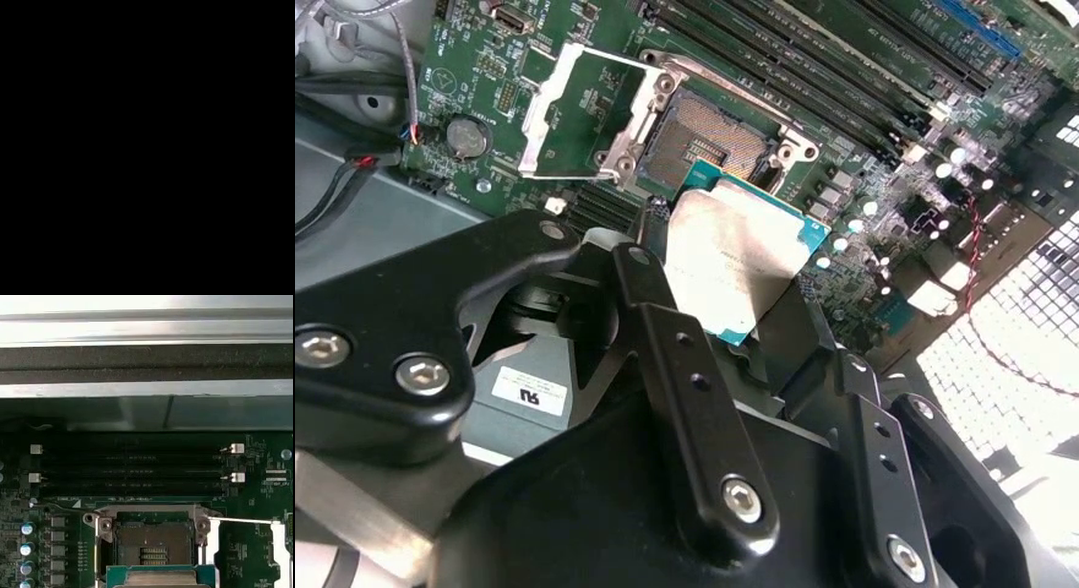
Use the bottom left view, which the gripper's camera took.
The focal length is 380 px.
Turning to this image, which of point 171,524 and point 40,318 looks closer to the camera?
point 171,524

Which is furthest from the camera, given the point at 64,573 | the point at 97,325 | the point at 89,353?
the point at 97,325

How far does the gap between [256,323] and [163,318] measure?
0.250 feet

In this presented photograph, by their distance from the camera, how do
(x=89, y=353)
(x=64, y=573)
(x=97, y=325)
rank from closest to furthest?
(x=89, y=353) → (x=64, y=573) → (x=97, y=325)

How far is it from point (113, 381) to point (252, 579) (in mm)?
203

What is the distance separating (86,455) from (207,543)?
0.356 ft

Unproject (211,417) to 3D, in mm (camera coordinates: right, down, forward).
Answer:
(40, -15, 241)

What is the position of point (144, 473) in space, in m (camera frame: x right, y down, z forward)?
(-0.001, 0.024, 0.280)

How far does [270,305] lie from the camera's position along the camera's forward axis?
32.0 centimetres

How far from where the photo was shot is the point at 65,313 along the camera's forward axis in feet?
1.055

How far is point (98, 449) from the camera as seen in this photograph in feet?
0.933

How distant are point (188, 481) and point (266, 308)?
0.526ft

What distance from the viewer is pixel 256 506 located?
279 mm

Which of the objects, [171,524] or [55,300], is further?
[55,300]

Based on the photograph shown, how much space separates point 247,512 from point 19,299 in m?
0.255

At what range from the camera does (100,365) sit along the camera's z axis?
0.137 metres

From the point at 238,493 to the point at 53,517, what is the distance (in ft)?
0.451

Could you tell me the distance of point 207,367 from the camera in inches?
5.41

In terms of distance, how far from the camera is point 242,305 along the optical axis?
320 millimetres

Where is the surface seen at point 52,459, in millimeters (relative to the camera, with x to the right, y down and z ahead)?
(-70, 13, 278)

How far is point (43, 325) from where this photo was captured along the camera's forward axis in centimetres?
32.0

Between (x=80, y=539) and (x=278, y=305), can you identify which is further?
(x=278, y=305)

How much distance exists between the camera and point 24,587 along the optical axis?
26.3 cm
